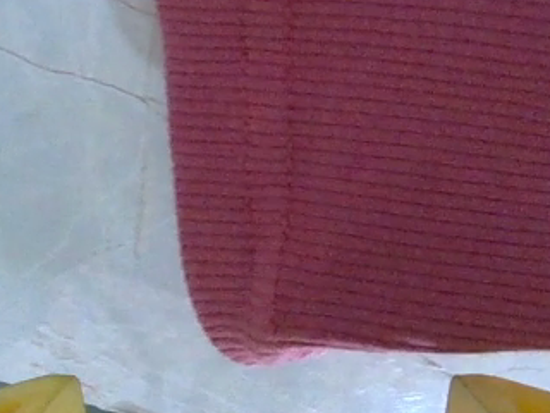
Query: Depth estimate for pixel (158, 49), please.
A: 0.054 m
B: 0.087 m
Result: B
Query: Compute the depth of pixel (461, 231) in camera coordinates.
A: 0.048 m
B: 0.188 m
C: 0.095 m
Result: C
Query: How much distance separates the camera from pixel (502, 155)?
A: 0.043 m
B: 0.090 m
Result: B
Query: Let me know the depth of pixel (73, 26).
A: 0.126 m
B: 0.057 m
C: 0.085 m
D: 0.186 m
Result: C
